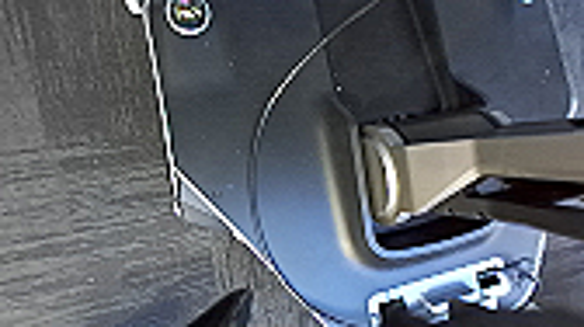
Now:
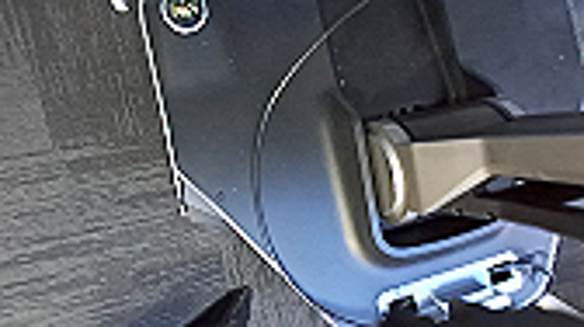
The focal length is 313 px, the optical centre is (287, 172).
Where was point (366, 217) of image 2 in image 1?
[359, 219]
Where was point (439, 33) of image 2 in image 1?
[432, 44]
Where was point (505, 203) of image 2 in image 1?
[495, 203]
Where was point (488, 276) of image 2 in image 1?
[477, 280]
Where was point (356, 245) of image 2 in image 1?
[349, 246]
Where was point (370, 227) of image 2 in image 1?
[363, 230]
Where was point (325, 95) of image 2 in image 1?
[321, 99]
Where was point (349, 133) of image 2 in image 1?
[345, 137]
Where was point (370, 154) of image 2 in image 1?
[365, 157]
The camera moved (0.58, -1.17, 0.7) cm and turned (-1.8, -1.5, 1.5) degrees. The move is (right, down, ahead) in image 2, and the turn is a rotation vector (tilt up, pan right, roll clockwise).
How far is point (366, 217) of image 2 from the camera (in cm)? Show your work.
Same point in image 1: (359, 219)
Lens distortion: small
With the camera's turn undone = (359, 219) rotated by (1.8, 1.5, -1.5) degrees = (368, 207)
Parallax in y = 207 − 217 = -10 px
Pixels from centre = 207 − 172 = 35 px
Depth = (focal length × move down − pixels from centre × move ahead) / parallax = (313 × (-1.17) − 35 × 0.7) / (-10) = (-366.21 − 24.5) / (-10) = -390.71 / (-10) = 39.1 cm
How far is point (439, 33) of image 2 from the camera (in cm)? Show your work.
Same point in image 1: (432, 44)
Lens distortion: small
With the camera's turn undone = (432, 44) rotated by (1.8, 1.5, -1.5) degrees = (441, 27)
Parallax in y = 27 − 33 = -6 px, too small to triangulate
Depth ≈ 47.8 cm
